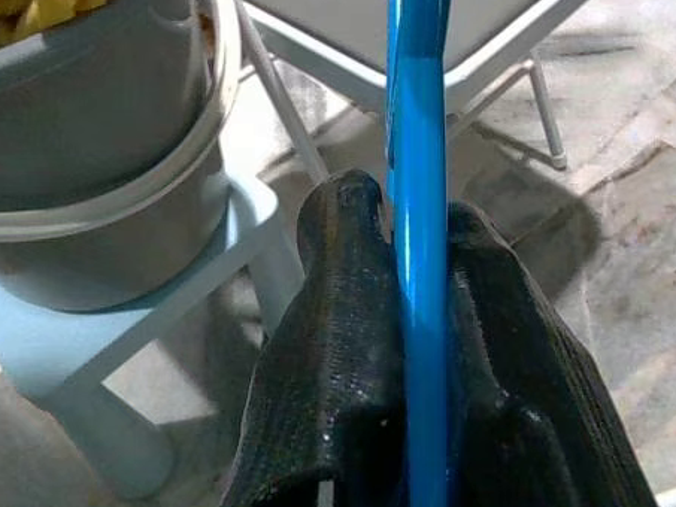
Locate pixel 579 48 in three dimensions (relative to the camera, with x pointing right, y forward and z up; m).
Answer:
(0.467, 1.138, 0.397)

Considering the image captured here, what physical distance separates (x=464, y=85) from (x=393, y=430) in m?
0.528

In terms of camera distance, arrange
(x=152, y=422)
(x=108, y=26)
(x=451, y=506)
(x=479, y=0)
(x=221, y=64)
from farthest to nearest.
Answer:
(x=152, y=422)
(x=479, y=0)
(x=221, y=64)
(x=108, y=26)
(x=451, y=506)

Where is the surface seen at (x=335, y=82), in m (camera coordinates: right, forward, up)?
(-0.003, 0.592, 0.169)

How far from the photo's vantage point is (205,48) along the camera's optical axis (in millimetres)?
484

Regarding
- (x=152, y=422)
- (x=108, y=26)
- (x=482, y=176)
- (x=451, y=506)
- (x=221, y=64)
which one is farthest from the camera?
(x=482, y=176)

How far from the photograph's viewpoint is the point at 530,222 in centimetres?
93.5

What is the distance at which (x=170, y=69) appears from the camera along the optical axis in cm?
40.1

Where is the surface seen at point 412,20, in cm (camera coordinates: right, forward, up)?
(0.9, 6.8, 2.7)

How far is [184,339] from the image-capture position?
2.842 ft

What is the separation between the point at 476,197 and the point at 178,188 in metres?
0.586

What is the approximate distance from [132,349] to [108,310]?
0.146 feet

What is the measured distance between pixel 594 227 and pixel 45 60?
32.54 inches

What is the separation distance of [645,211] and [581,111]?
22.5 cm

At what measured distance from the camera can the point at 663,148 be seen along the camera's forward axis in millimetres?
999

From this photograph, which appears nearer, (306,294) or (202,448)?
(306,294)

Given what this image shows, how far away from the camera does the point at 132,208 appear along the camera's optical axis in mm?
424

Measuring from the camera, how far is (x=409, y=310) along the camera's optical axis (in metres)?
0.064

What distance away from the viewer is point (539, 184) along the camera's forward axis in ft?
3.189

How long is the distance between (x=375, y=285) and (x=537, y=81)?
920 millimetres

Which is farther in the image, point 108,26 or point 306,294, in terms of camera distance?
point 108,26

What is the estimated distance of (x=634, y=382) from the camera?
31.73 inches

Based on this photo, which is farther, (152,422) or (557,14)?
(152,422)
